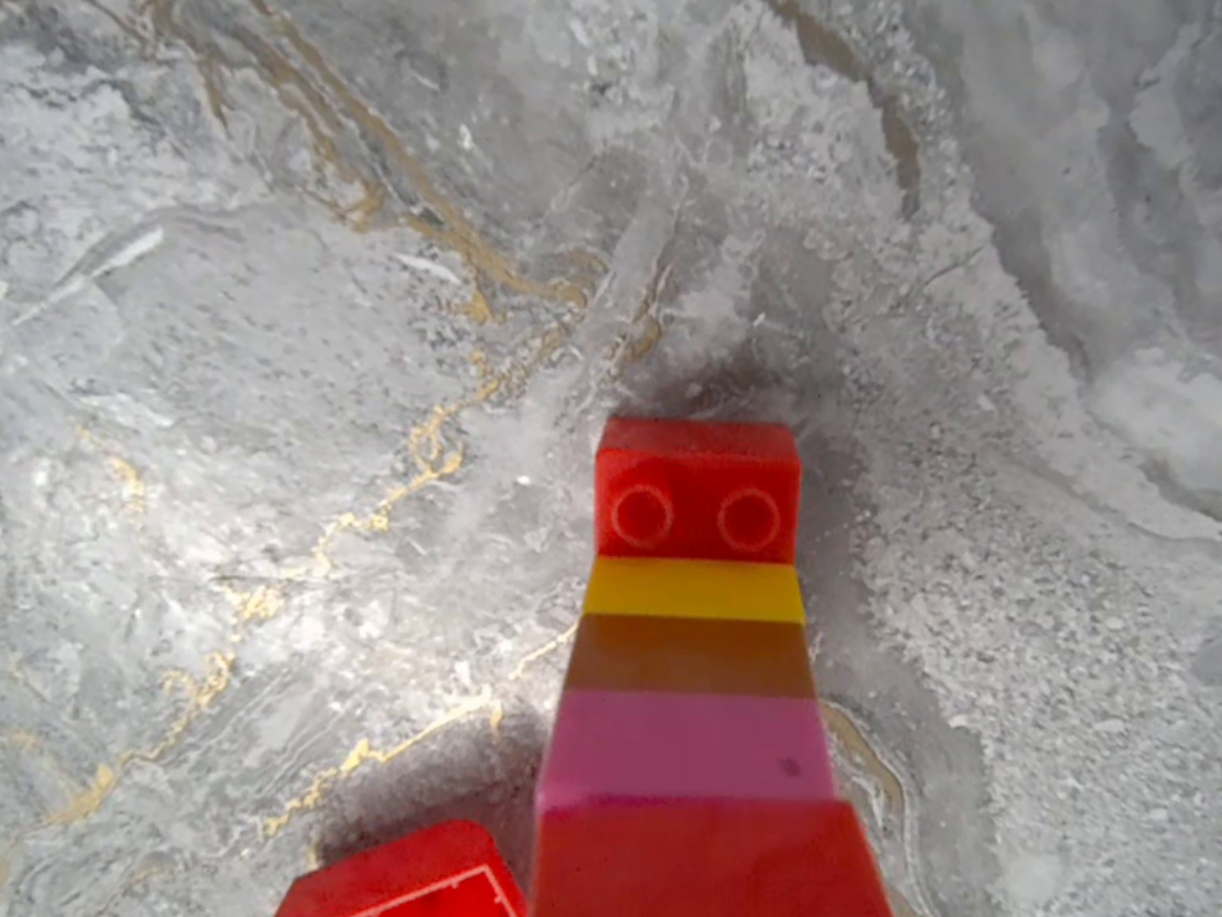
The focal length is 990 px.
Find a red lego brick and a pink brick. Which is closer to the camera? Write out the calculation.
Red lego brick: at (693, 487), depth ≈ 14.6 cm
Pink brick: at (634, 744), depth ≈ 10.8 cm
Depths: 10.8 < 14.6
Closer to the camera: pink brick
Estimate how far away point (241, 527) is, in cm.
17.4
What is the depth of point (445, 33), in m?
0.148
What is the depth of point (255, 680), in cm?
18.4
